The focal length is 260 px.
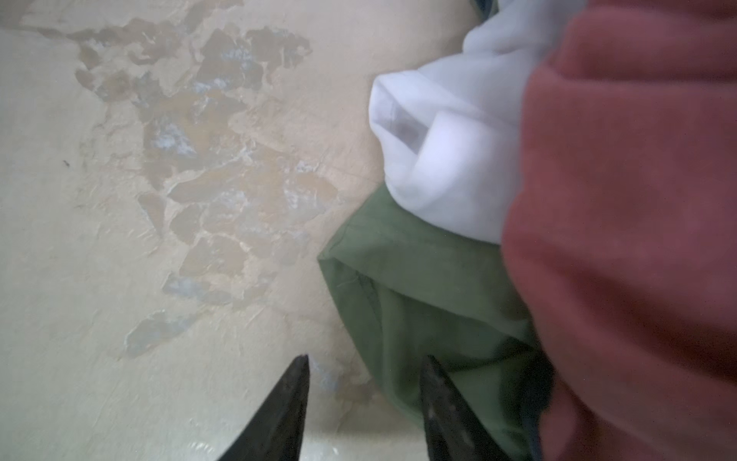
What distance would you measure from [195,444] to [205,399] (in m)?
0.016

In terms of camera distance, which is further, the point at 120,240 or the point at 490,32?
the point at 120,240

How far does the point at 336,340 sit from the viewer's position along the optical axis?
12.0cm

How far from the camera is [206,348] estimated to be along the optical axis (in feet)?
0.386

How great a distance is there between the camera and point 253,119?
0.141 metres

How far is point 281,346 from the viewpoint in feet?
0.390

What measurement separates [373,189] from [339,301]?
55 millimetres

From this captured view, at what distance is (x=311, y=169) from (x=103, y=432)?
0.460 feet

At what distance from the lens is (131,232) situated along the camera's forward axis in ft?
0.416

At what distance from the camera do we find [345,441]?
4.41 inches

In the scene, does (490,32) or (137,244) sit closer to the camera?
(490,32)

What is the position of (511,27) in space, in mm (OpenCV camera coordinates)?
(56, -72, 99)

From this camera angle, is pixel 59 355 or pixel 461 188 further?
pixel 59 355

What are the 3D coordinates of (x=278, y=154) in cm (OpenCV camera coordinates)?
(-4.5, -3.6, 13.7)

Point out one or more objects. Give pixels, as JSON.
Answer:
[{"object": "green cloth", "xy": [418, 287]}]

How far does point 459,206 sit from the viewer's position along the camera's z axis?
9.1cm

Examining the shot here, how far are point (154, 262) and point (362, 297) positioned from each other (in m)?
0.101

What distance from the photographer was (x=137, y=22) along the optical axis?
5.92 inches
